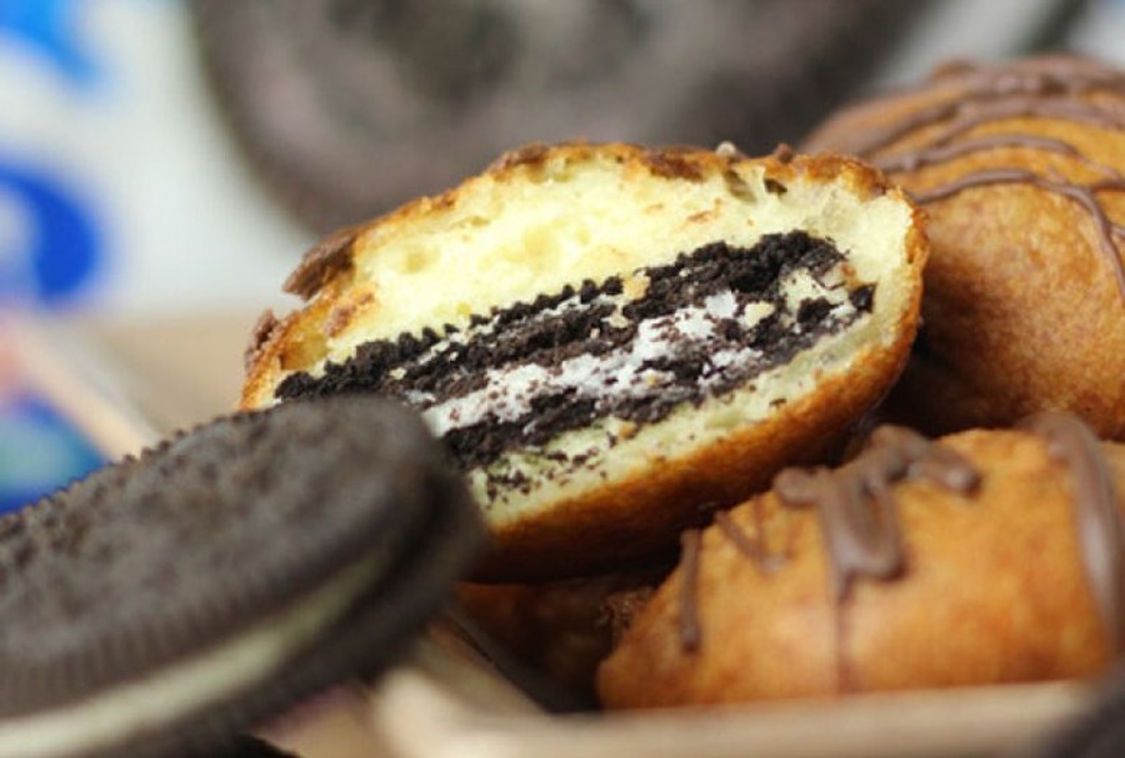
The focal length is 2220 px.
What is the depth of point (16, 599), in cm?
13.8
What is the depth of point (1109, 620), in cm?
13.4
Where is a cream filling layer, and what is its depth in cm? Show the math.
Location: (633, 357)
Edge pixels: (430, 422), (845, 288)
Size in pixels = √((845 − 430)² + (422 − 288)²) = 436 px
Real size ≈ 3.2 cm
Distance = focal length × real size / size in pixels = 2220 × 3.2 / 436 = 16.3 cm
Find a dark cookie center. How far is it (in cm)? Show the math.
Location: (610, 344)
Edge pixels: (277, 396), (870, 288)
Size in pixels = √((870 − 277)² + (396 − 288)²) = 603 px
Real size ≈ 4.4 cm
Distance = focal length × real size / size in pixels = 2220 × 4.4 / 603 = 16.2 cm
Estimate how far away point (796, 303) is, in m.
0.162
